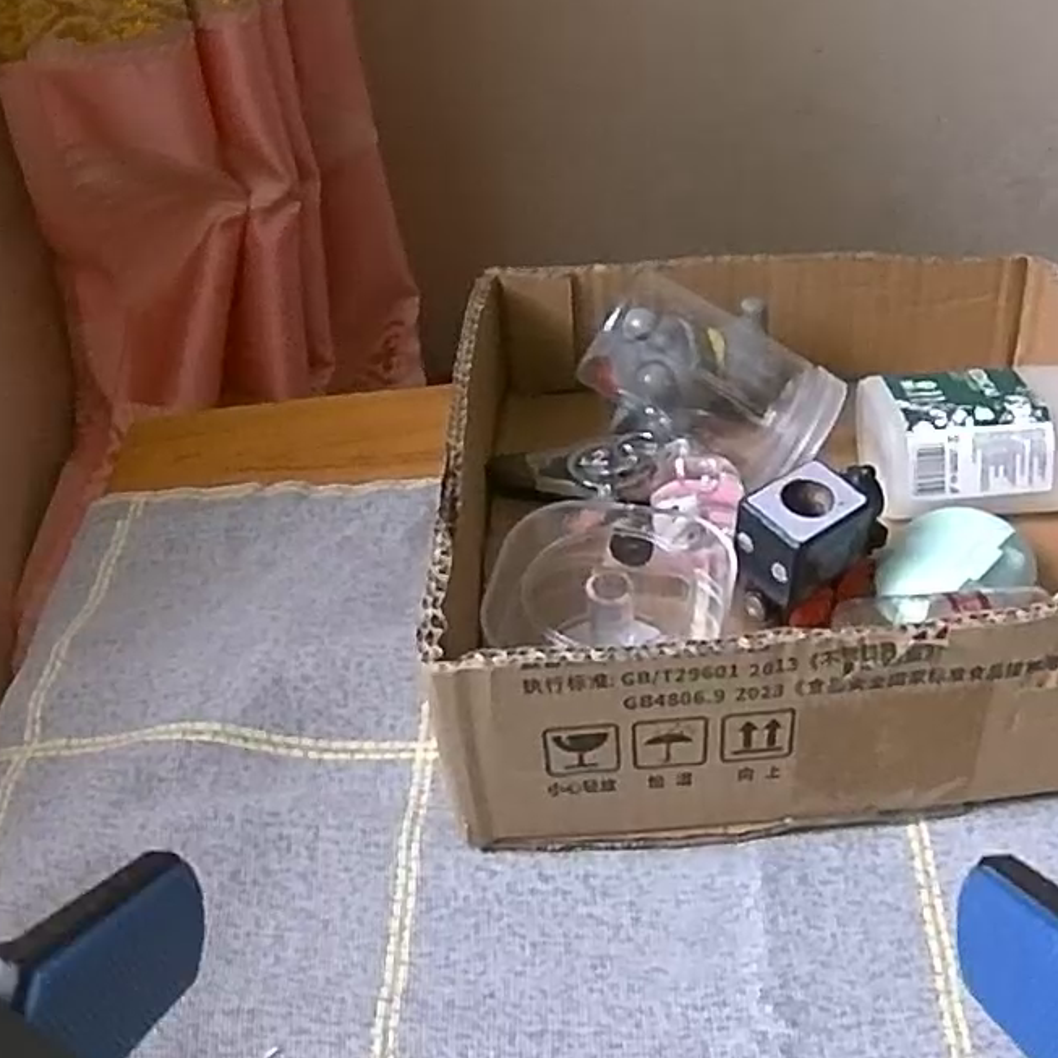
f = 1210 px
Query: The grey checked cloth at (597, 1018) is the destination. Which way should the mint round case at (953, 556) be pushed: left or right?
Result: left
Query: Is the width of the black cube at (807, 524) greater than 0.058 metres?
Result: No.
Query: Keeping the open cardboard box at (856, 726) where it is, which way must the grey checked cloth at (597, 1018) be moved to reach it, right or left?
Result: right
Query: Relative to the white bottle at (977, 443), is the grey checked cloth at (597, 1018) on the left or the right in the image?
Result: left
Query: The black cube at (807, 524) doesn't move. Which direction in the frame, up or down, does the grey checked cloth at (597, 1018) have to travel to reach it?
Result: up
Query: Someone wants to drag the black cube at (807, 524) to the grey checked cloth at (597, 1018). Do they drag it right or left in the picture?
Result: left
Query: Image-space vertical direction needed to move the grey checked cloth at (597, 1018) onto the white bottle at (977, 443): up or down?
Result: up
